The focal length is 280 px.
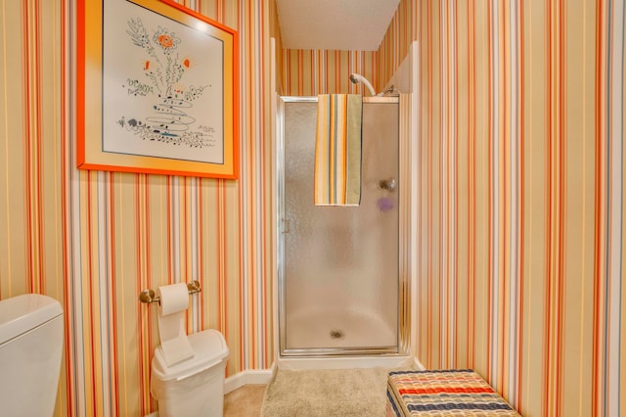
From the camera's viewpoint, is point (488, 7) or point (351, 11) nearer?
point (488, 7)

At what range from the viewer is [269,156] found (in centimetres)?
161

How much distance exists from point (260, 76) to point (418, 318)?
5.46 ft

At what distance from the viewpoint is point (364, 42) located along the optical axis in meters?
2.41

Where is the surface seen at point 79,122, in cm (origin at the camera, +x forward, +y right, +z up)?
(107, -89, 33)

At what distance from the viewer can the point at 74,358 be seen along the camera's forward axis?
1.08 m

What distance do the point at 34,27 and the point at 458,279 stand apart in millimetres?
1867

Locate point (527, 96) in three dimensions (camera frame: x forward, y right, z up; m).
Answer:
(0.84, 0.64, 0.33)

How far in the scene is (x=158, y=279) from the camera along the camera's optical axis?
129 cm

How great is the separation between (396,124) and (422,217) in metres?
0.61

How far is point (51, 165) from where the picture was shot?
3.34 feet

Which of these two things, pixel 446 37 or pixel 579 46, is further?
pixel 446 37

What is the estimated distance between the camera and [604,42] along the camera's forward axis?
62cm

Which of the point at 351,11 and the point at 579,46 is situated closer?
the point at 579,46

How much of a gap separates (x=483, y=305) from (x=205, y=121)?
1.46 metres

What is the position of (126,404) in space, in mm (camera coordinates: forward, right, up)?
(1204, -795, -837)

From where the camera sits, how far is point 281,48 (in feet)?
7.78

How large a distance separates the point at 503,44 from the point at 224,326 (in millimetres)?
1714

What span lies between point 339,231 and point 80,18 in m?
1.56

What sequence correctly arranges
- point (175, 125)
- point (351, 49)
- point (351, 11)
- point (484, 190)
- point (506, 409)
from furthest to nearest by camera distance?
point (351, 49) > point (351, 11) > point (175, 125) > point (484, 190) > point (506, 409)

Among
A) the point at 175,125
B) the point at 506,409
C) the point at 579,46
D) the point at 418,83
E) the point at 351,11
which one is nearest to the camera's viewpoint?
the point at 579,46

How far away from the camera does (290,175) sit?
1769 mm

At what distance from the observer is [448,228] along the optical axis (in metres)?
1.32
